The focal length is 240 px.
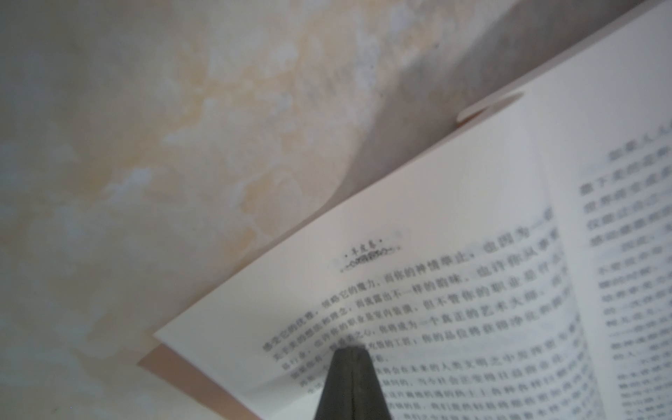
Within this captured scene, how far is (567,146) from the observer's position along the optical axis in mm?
67

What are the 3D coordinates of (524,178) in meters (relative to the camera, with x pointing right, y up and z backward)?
(0.052, 0.009, -0.065)

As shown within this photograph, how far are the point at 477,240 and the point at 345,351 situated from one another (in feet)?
0.19

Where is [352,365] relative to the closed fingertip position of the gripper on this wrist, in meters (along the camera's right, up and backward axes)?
(0.005, 0.002, 0.016)

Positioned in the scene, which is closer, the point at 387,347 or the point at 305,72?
the point at 305,72

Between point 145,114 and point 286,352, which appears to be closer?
point 145,114

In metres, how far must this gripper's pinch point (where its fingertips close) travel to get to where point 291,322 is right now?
0.03

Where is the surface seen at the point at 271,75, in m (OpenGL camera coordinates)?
(-0.018, 0.035, -0.063)

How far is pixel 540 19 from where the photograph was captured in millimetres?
66

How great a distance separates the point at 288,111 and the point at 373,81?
0.083 ft

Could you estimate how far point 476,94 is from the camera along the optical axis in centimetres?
7.0

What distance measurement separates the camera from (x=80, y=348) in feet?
0.26

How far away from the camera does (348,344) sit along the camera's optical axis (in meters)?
0.09

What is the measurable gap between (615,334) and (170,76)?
16.8 centimetres

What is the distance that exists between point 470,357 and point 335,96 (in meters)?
0.09

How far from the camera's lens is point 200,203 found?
0.232 ft

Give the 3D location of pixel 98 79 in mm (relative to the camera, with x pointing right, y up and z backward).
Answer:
(-61, 32, -59)

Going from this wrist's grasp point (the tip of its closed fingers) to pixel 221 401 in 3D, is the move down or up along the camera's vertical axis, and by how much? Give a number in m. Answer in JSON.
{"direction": "down", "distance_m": 0.020}

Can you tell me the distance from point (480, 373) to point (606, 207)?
64 mm

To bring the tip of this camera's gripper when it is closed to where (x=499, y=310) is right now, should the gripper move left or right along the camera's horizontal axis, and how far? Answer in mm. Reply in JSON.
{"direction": "right", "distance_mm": 50}

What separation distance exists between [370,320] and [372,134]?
58 mm

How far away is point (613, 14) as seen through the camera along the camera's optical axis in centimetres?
6.7

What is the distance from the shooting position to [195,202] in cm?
7.0
